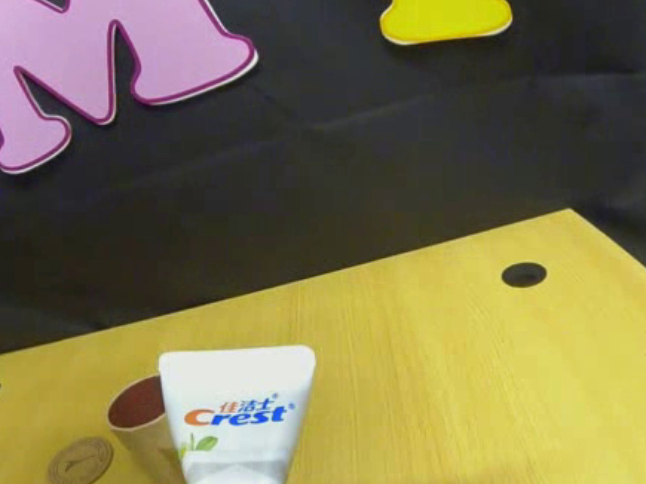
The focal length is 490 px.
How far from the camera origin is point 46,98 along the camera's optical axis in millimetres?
476

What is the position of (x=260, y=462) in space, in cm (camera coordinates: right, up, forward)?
(-1.5, -6.7, 11.5)

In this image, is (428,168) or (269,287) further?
(269,287)

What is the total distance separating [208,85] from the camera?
50.6 centimetres

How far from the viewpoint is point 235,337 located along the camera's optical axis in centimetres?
60.1

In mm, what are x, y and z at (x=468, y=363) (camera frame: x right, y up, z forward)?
(145, -128, 436)

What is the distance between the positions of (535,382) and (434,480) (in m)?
0.144

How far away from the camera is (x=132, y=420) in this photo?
0.362 meters

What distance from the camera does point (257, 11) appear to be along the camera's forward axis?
0.468 meters

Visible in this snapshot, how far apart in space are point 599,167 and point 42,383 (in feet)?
2.990

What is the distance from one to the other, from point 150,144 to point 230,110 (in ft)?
0.352

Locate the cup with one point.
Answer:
[137, 413]

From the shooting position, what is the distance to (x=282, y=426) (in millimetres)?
120

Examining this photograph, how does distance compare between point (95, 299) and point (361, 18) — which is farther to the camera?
point (95, 299)

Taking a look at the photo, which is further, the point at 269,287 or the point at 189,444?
the point at 269,287

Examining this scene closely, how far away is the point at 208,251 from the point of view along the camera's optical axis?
635 millimetres

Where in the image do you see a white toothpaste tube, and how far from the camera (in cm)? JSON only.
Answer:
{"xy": [236, 413], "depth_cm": 11.9}

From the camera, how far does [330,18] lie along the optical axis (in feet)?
1.580

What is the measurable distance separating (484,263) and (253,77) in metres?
0.389
